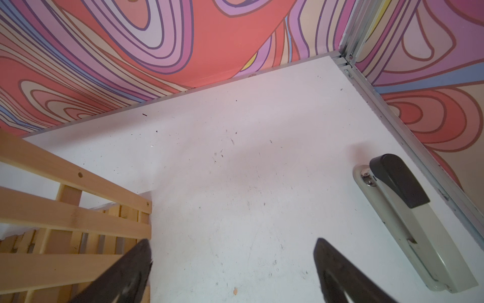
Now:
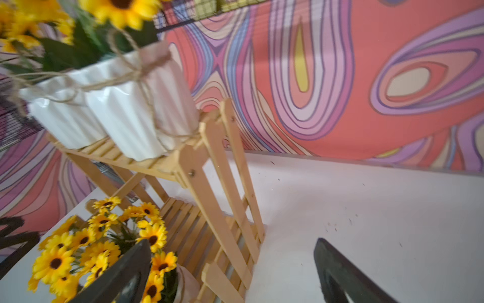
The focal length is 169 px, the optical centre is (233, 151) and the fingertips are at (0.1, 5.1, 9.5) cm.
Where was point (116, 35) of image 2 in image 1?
out of view
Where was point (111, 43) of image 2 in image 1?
out of view
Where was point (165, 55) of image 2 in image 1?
out of view
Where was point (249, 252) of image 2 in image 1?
[135, 238]
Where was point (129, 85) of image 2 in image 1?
out of view
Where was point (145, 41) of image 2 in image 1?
out of view
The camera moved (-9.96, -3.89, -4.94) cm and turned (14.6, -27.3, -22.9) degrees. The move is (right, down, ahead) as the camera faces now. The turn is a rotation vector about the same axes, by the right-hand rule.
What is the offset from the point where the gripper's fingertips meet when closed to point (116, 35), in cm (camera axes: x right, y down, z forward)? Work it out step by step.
In image 1: out of view, so can't triangulate
Estimated depth ≈ 11.5 cm
Right of the camera ≈ -8.0 cm
Down from the camera ≈ -7.4 cm
Offset = (right, down, depth) - fingertips = (-8.0, -7.4, 11.5) - (0.1, 5.1, 9.5) = (-8.1, -12.5, 2.0) cm
Is that point where the fingertips would close? no
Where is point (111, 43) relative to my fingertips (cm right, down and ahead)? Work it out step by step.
In image 1: out of view, so can't triangulate
Estimated depth ≈ 11.3 cm
Right of the camera ≈ -8.1 cm
Down from the camera ≈ -6.7 cm
Offset = (right, down, depth) - fingertips = (-8.1, -6.7, 11.3) - (0.1, 5.1, 9.5) = (-8.2, -11.8, 1.8) cm
Is that point where the fingertips would close? no
